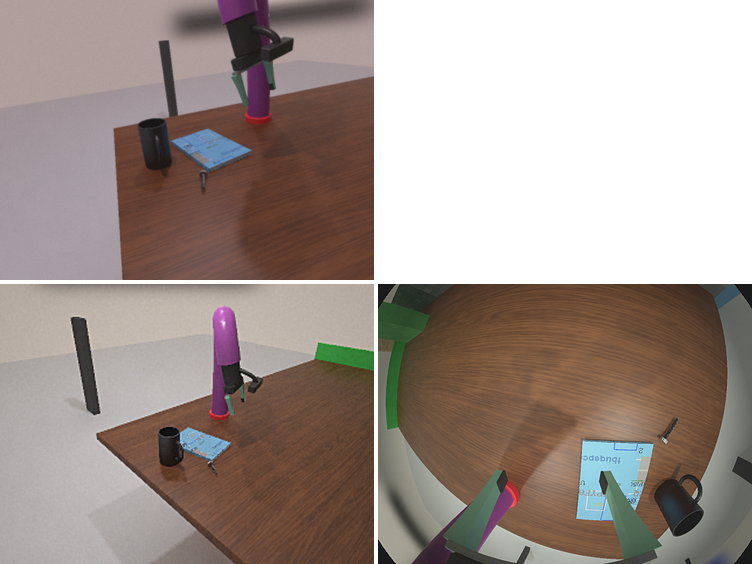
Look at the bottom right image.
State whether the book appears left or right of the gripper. Right
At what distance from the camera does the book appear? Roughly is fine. Approx. 232 millimeters
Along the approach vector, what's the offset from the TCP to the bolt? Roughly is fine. Approx. 99 millimeters
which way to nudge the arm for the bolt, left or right Right
